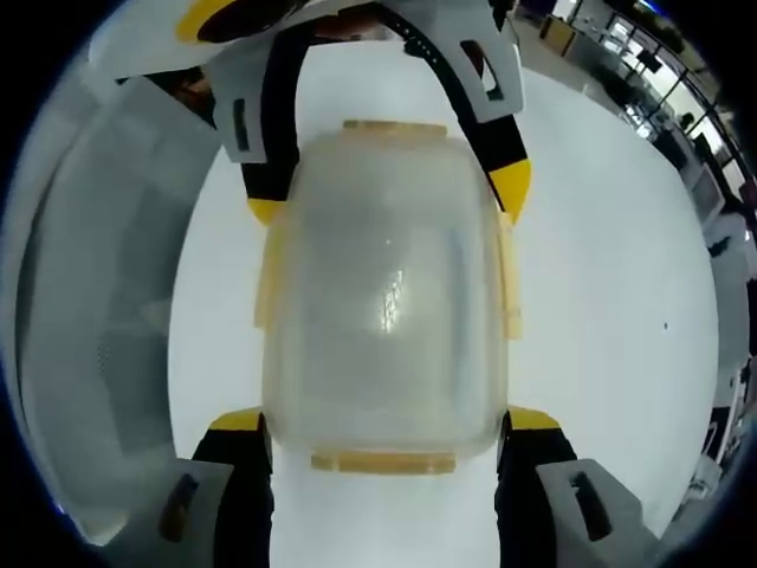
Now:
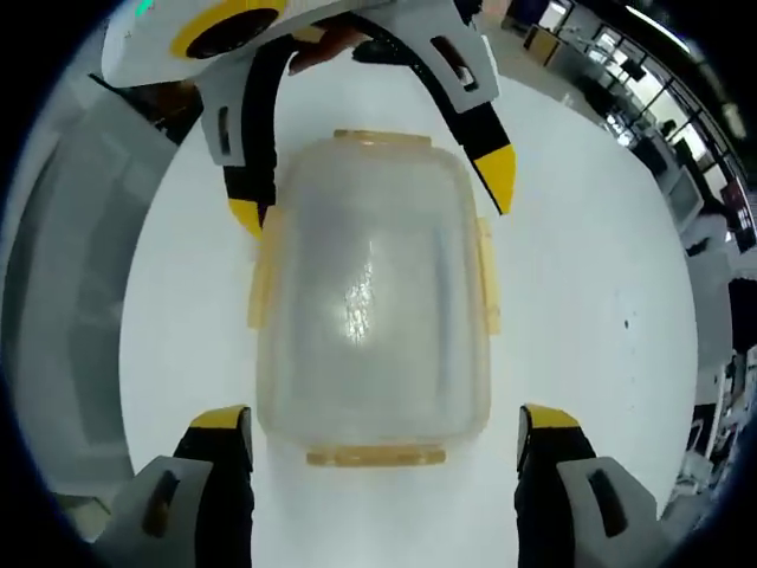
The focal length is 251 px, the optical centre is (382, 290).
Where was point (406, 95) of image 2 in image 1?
hidden
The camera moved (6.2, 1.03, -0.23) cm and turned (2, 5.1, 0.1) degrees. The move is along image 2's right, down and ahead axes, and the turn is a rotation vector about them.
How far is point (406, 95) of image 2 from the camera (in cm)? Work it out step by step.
Match in image 1: hidden, so can't triangulate
Estimated depth ≈ 25.6 cm
